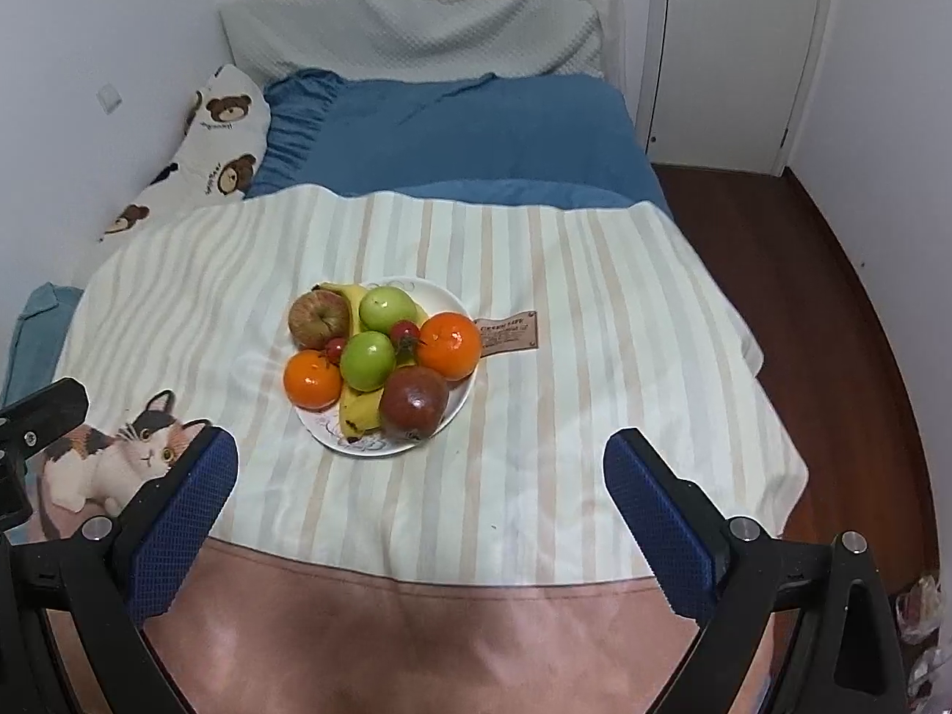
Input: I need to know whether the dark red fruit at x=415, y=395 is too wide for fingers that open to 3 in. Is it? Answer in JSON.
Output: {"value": false}
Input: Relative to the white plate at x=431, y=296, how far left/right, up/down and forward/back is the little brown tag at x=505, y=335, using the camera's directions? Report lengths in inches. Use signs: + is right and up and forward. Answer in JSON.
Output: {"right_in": 2.8, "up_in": -1.5, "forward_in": -1.6}
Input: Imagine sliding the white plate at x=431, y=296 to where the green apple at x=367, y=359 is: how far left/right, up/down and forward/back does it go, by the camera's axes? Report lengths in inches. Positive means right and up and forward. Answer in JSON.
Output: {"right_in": -2.3, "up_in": -2.2, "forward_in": -3.2}
